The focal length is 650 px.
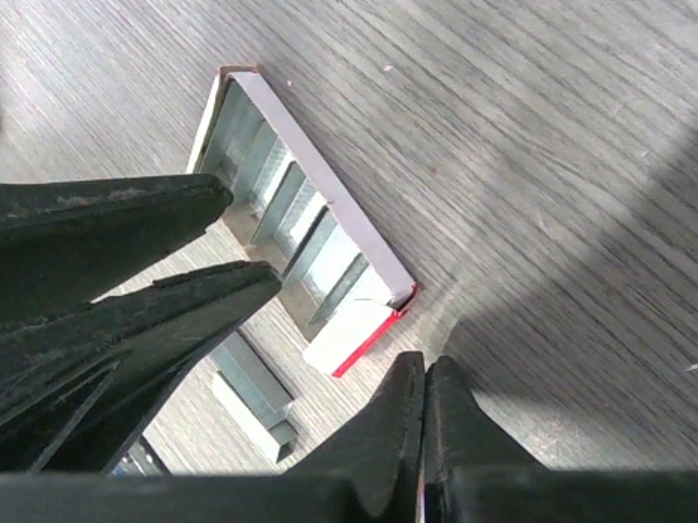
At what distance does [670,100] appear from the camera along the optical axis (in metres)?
0.090

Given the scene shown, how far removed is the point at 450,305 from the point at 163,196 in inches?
2.57

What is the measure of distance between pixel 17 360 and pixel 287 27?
0.087 m

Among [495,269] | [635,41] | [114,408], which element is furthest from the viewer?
[114,408]

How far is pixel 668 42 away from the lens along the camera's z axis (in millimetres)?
87

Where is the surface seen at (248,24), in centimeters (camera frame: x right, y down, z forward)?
(-2.3, -5.6, 15.9)

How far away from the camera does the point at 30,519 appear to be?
0.034 m

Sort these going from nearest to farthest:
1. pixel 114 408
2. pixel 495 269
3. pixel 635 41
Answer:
pixel 635 41, pixel 495 269, pixel 114 408

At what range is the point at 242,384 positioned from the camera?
22.3 cm

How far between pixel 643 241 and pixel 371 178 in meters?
0.064

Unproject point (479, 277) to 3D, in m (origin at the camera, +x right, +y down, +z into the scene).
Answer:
(0.027, 0.003, 0.131)

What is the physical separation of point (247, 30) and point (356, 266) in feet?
0.204

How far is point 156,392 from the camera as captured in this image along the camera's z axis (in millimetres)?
150

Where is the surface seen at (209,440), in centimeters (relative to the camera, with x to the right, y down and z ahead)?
(-5.8, 7.6, 28.2)

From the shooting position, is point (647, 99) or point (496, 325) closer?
point (647, 99)

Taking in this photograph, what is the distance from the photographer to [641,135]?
0.095 m

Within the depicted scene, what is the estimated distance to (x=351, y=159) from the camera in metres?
0.148

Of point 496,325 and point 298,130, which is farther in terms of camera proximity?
point 298,130

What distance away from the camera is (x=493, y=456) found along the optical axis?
0.271 ft

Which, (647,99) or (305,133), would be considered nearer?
(647,99)

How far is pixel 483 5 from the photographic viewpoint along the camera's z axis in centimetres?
10.8
